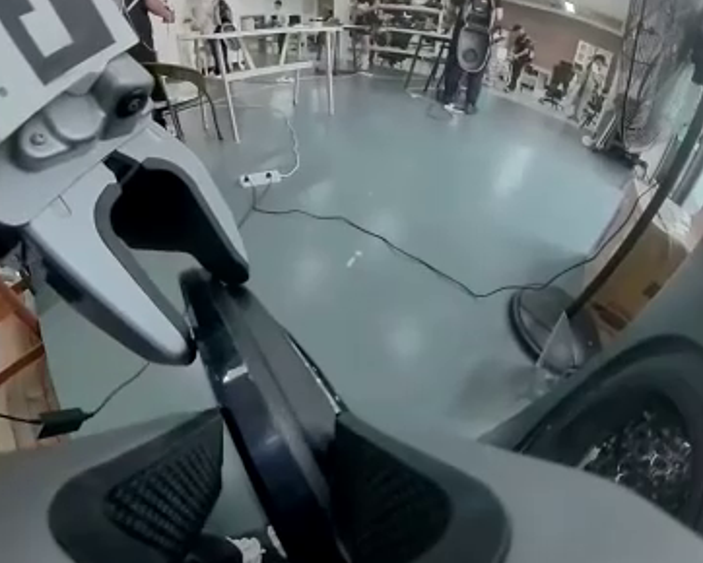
range the surface at (453, 420) to the surface at (445, 35) = 4632 millimetres
range the surface at (401, 410) to the surface at (57, 393) = 1038 millimetres
range the surface at (356, 175) to the surface at (208, 230) = 1584 millimetres
estimated depth of the surface at (401, 410) = 795 millimetres
viewer distance to the surface at (445, 35) = 3341 millimetres
